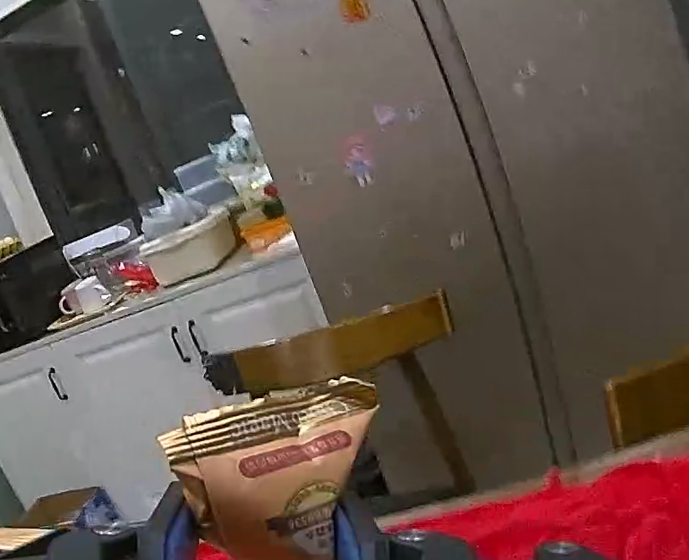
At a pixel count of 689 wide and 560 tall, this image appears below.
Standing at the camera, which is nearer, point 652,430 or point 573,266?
point 652,430

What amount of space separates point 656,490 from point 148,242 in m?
1.737

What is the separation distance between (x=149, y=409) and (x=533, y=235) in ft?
4.078

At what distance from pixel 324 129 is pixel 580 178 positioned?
527 millimetres

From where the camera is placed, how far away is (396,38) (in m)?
1.255

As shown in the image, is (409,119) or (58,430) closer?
(409,119)

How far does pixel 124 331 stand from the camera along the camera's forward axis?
1872 mm

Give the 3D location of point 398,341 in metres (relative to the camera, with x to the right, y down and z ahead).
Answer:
(0.088, 0.098, 1.081)

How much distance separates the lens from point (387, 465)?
1512 mm

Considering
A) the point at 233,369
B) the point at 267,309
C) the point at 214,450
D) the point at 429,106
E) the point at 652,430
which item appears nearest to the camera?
the point at 214,450

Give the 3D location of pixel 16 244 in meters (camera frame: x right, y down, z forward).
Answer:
(-1.112, -0.138, 2.090)

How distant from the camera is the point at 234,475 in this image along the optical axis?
12.6 centimetres

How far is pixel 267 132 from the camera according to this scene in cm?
132.6

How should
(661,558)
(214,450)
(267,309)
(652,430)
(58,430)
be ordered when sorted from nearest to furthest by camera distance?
(214,450), (661,558), (652,430), (267,309), (58,430)

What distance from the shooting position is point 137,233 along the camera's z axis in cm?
219.1

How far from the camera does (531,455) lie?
4.815 feet

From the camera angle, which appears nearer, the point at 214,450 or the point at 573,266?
the point at 214,450

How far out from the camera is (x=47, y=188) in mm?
2298

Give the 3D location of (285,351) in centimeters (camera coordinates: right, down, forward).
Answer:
(-9.9, 12.0, 112.7)

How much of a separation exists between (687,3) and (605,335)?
751 mm

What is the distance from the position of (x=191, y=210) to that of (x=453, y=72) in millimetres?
933

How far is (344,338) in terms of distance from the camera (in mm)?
1098

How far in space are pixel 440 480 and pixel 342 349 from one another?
0.566 m
